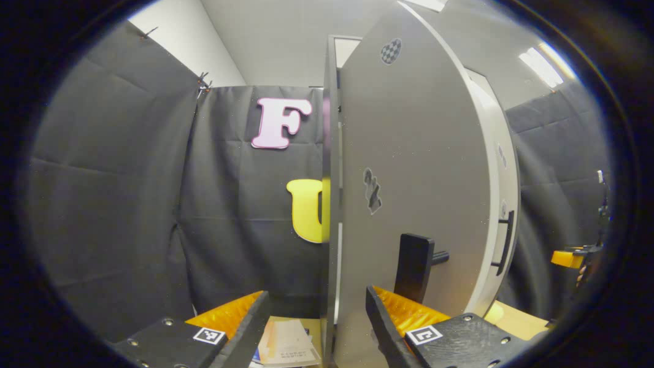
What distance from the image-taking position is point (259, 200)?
2.651ft

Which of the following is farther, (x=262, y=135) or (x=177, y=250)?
(x=262, y=135)

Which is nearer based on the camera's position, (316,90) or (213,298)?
(213,298)

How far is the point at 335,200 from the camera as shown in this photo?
13.55 inches

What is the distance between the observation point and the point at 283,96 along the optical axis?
1021 mm

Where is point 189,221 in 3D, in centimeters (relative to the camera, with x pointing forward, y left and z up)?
(68.4, 59.1, -18.0)

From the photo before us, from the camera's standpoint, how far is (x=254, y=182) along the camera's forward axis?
0.83 m

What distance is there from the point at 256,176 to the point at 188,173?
1.120 ft

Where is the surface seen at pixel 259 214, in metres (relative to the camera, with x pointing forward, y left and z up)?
(0.789, 0.288, -0.146)

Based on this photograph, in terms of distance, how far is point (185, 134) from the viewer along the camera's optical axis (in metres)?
0.77

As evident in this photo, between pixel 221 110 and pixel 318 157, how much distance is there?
62.4 cm

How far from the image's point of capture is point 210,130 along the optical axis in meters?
0.85

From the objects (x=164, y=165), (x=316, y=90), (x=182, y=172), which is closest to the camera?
(x=164, y=165)

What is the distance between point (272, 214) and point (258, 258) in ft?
0.74

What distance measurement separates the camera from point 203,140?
81.8cm

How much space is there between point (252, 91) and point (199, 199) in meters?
0.77

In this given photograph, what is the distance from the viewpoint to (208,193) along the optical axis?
752 millimetres

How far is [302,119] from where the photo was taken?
0.98 meters

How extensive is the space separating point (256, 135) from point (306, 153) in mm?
276

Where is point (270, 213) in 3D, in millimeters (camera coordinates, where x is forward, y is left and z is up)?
(803, 242, -141)

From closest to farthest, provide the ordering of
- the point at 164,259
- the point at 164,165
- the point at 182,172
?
the point at 164,259 < the point at 164,165 < the point at 182,172

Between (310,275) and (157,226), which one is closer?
(157,226)

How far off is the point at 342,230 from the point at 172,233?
0.73 meters
